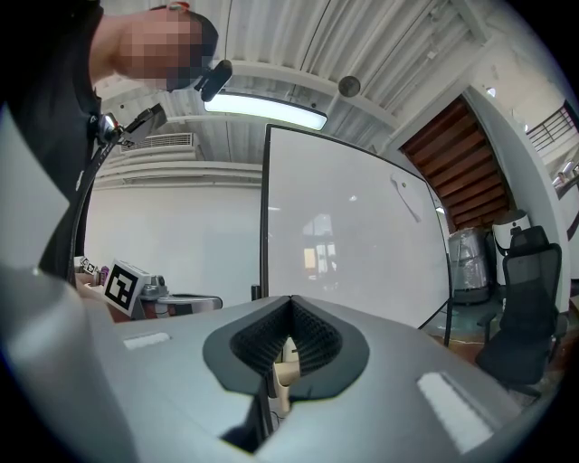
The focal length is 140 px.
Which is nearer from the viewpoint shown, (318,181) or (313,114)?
(318,181)

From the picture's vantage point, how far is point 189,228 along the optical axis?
1.850 meters

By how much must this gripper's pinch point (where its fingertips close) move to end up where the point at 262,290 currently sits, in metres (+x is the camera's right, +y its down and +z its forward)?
(-0.059, 0.090, 0.194)

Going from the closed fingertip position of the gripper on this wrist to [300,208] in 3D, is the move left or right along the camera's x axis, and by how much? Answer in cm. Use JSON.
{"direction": "right", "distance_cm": 3.6}

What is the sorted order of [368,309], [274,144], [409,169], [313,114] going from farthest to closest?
[409,169], [313,114], [274,144], [368,309]

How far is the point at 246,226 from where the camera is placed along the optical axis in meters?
2.137

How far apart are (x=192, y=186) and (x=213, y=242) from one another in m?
1.092

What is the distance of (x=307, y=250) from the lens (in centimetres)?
36.4

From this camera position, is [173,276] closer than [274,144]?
No

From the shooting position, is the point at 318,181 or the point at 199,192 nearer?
the point at 318,181

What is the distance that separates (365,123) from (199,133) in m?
2.251

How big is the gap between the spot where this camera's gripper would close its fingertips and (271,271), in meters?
0.226

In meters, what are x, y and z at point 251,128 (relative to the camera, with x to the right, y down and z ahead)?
(-0.516, -1.337, 1.528)

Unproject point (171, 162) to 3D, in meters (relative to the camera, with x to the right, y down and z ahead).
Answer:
(-1.731, -0.980, 1.480)

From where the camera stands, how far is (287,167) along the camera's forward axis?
1.388ft

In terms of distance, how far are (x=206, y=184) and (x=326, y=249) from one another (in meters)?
2.420

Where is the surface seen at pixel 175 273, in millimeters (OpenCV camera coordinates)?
(-1684, 641, 1602)

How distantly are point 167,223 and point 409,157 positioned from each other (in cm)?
389.3

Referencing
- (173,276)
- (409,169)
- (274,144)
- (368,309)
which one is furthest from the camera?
(409,169)

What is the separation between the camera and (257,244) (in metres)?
2.108

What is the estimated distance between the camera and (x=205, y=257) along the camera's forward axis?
1823 mm

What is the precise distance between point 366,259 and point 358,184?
0.290 metres

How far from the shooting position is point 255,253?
2061 mm

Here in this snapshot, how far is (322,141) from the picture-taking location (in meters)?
0.517

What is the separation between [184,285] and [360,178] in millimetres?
2361

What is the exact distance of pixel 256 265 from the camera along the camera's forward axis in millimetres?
2016

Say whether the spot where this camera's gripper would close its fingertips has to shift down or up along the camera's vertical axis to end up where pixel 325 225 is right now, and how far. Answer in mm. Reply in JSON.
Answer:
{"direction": "up", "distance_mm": 66}
